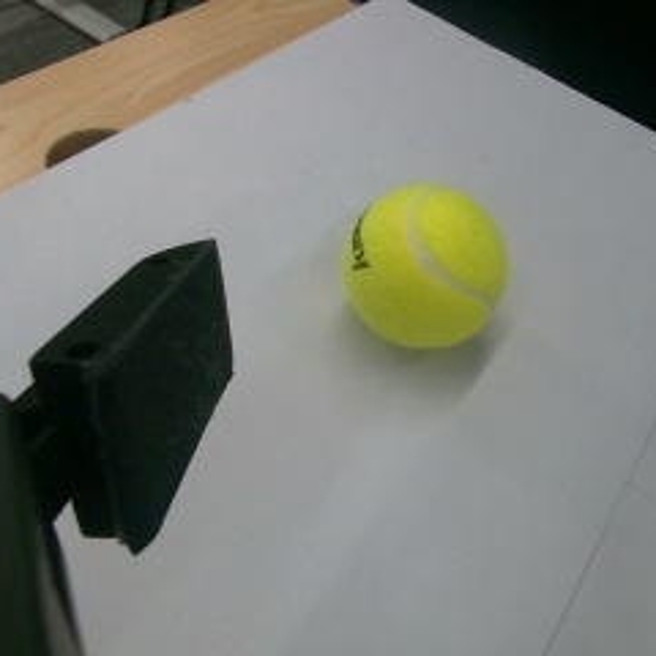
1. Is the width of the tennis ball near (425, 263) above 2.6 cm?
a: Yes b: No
a
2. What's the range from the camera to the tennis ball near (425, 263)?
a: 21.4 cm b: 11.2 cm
a
